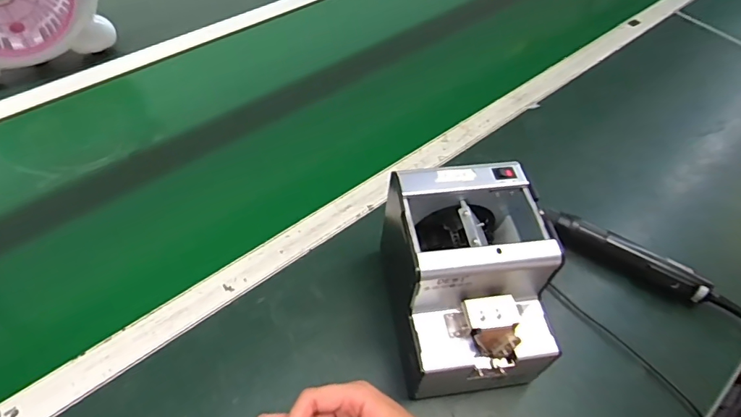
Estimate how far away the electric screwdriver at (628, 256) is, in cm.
54.0
